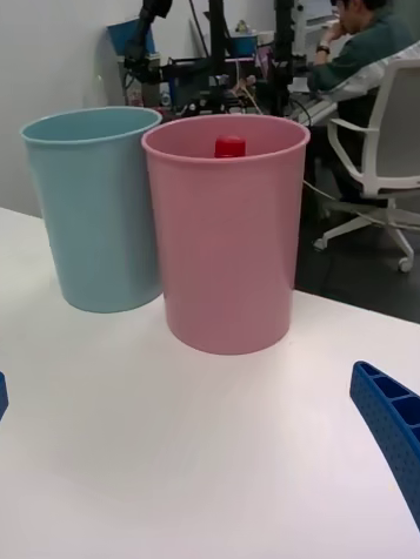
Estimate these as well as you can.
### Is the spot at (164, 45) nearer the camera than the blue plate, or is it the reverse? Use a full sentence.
I can't tell, because I don't see any blue plate.

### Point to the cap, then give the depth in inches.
(230, 147), 18 inches

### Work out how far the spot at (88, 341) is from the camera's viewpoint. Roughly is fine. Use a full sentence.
From the lens, the spot at (88, 341) is about 21 inches away.

